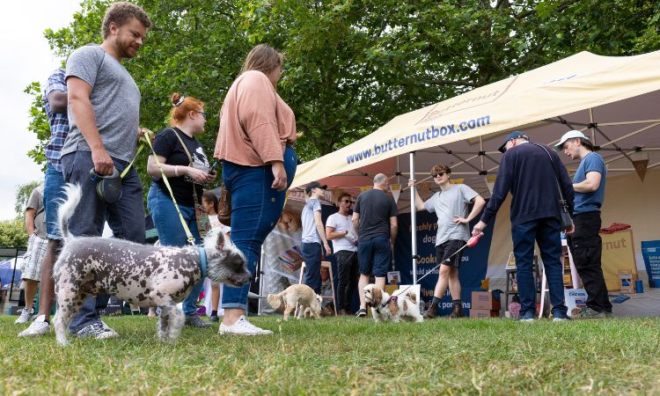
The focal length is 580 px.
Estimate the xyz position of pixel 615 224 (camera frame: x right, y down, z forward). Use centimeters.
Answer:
(406, 38, 831)

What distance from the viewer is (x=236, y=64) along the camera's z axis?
51.1ft

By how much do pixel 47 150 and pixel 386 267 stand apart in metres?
5.14

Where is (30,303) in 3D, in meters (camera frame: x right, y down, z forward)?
(-4.05, 1.42, 7.91)

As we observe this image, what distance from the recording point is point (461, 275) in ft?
34.9

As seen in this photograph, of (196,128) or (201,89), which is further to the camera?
(201,89)

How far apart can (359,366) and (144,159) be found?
14.5 m

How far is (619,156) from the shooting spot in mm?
9352

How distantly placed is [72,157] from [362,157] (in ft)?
17.7

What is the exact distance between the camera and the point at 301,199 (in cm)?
1222

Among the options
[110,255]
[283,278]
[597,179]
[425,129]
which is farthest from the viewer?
[283,278]

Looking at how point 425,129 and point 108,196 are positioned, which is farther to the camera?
point 425,129

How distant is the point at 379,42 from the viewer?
12367mm

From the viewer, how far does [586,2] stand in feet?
37.9

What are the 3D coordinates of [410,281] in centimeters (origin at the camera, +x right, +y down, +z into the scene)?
(161, 166, 1166)

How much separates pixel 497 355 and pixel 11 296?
18003 millimetres

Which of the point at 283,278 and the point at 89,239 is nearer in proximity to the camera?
the point at 89,239

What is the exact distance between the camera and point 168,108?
637 inches

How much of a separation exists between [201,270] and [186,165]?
1.69 meters

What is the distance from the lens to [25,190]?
211 feet

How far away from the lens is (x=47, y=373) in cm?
212

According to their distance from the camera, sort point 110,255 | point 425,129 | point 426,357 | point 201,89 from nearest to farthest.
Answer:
1. point 426,357
2. point 110,255
3. point 425,129
4. point 201,89

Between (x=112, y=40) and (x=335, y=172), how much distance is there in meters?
5.37
